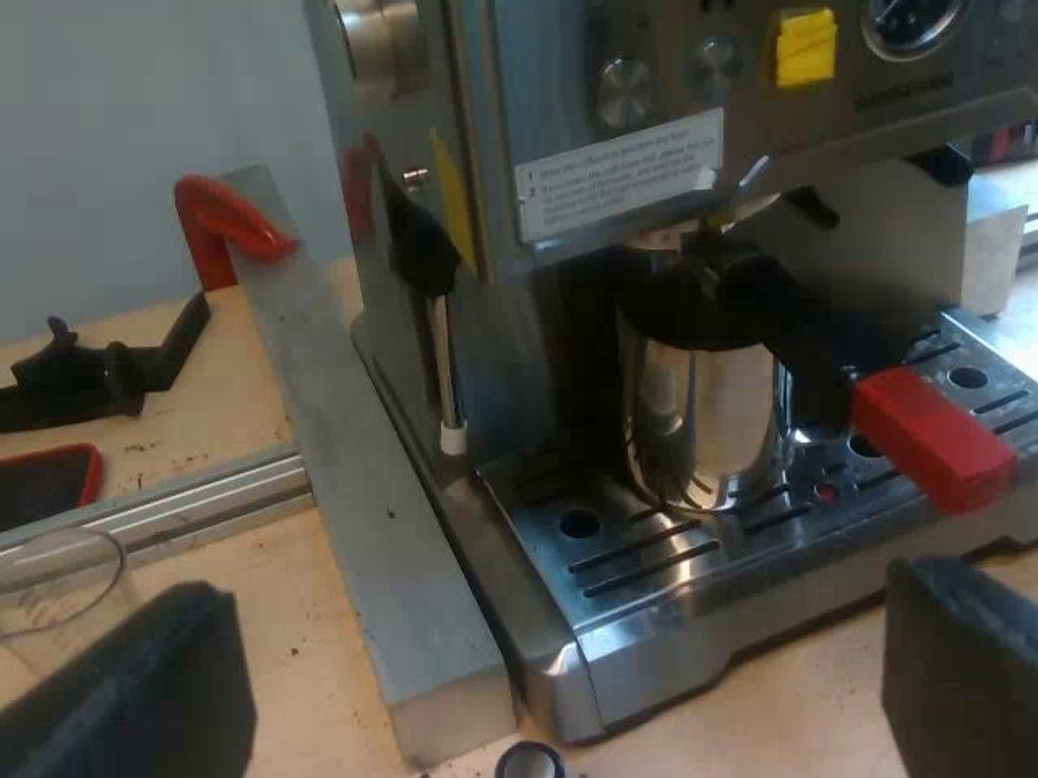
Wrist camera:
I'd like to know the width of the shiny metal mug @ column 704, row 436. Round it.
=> roughly 0.07 meters
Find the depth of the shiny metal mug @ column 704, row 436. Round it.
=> roughly 0.44 meters
